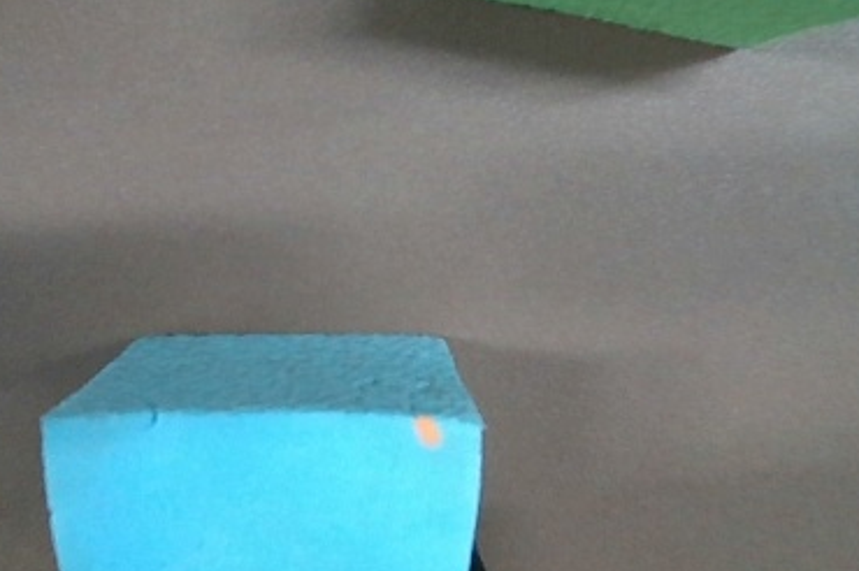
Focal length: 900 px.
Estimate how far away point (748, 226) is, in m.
0.17
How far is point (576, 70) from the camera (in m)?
0.17
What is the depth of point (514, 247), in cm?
17.2
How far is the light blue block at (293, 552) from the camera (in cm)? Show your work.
True size ≈ 5.4 cm
Opposite edges: (56, 552), (470, 552)
Size in the image = 470 - 56 = 414 px
Distance = focal length × true size / size in the image = 900 × 5.4 / 414 = 11.7 cm
